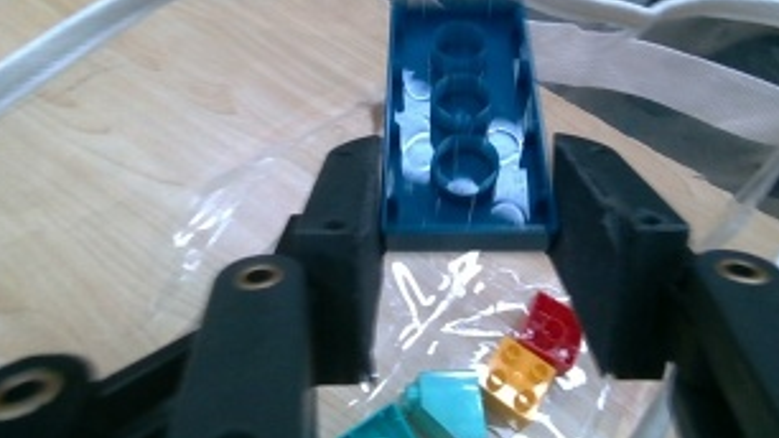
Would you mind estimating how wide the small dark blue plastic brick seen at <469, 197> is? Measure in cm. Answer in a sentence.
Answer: It's about 2.9 cm across.
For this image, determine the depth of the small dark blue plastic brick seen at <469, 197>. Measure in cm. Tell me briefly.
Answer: Roughly 9.3 cm.
